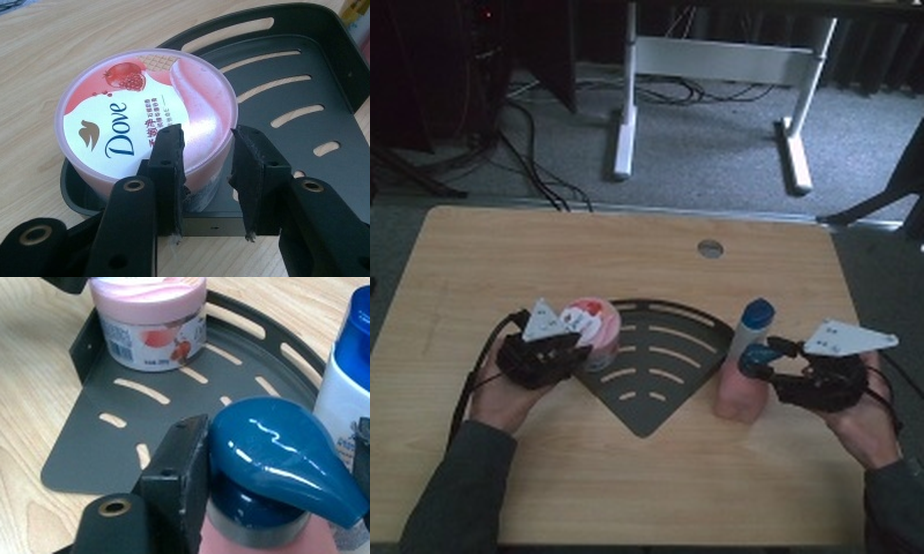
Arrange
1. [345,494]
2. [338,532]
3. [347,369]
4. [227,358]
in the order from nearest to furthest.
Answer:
[345,494]
[347,369]
[338,532]
[227,358]

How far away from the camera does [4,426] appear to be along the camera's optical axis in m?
0.307

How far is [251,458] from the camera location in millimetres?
91

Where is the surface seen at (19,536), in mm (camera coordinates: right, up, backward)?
(-101, -75, -243)

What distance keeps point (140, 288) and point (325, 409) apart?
217 millimetres

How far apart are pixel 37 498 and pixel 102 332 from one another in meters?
0.164

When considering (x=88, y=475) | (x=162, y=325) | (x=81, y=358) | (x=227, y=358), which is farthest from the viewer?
(x=227, y=358)

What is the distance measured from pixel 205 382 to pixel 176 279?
0.087 metres

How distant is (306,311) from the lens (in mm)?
395

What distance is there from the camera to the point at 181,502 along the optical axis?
0.071 metres

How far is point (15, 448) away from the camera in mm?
292

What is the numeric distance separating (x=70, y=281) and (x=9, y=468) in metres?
0.139

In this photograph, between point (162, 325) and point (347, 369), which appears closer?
point (347, 369)

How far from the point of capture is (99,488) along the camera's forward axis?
0.260 m

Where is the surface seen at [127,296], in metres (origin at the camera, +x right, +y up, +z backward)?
(-0.042, 0.090, -0.291)

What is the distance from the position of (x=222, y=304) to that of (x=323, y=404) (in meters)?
0.251

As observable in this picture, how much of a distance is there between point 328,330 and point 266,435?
31.9 centimetres

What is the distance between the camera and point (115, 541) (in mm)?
61

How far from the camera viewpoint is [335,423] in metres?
0.117

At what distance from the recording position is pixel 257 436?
0.094 m

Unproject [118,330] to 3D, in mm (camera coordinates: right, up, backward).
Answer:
(-51, 68, -311)

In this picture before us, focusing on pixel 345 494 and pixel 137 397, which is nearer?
pixel 345 494
